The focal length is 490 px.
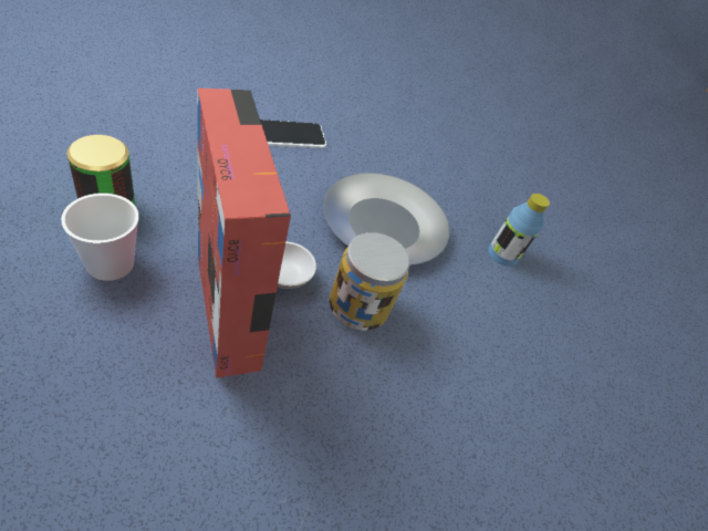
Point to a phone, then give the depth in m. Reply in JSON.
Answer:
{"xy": [293, 134], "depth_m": 0.935}

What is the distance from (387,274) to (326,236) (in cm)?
20.8

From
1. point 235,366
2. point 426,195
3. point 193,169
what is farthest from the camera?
point 426,195

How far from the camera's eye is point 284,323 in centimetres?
66.2

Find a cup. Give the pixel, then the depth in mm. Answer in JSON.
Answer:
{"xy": [103, 225], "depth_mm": 646}

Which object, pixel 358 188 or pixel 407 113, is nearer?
pixel 358 188

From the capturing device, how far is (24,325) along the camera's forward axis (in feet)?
1.881

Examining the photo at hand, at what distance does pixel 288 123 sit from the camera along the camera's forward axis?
3.134ft

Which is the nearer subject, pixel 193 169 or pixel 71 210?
pixel 71 210

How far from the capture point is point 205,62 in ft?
3.432

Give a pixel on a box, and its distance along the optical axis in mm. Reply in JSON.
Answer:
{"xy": [238, 228], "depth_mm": 406}

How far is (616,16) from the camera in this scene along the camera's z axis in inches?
76.98

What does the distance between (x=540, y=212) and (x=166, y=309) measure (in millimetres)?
567

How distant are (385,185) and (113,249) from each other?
1.560ft

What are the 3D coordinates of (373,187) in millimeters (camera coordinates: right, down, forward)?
(34, -139, 880)

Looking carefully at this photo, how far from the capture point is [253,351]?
0.566m

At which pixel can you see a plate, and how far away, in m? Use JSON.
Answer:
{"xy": [387, 214], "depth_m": 0.854}

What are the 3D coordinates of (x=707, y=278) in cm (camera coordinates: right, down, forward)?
(67.0, 2.4, 95.4)

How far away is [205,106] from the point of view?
1.593ft

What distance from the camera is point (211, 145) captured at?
0.449m

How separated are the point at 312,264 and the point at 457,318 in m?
0.231
